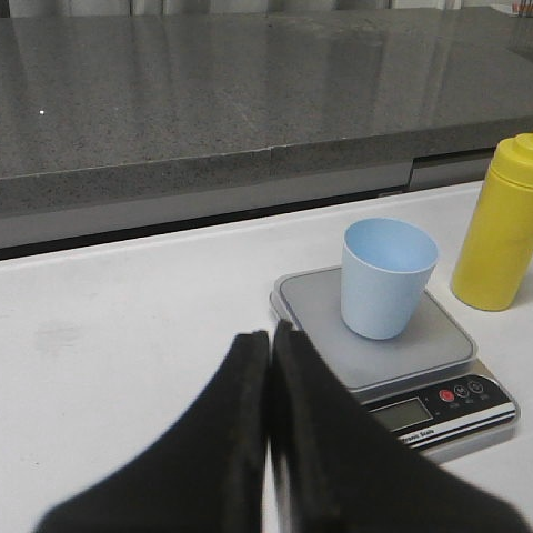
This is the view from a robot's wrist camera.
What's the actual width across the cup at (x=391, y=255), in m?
Approx. 0.065 meters.
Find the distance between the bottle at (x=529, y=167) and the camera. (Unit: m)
Approx. 0.455 meters.
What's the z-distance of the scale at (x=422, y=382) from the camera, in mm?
Approx. 442 millimeters.
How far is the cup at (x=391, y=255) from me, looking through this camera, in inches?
Approx. 18.1 inches.
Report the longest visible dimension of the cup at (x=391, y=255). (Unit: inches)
Approx. 3.9 inches.
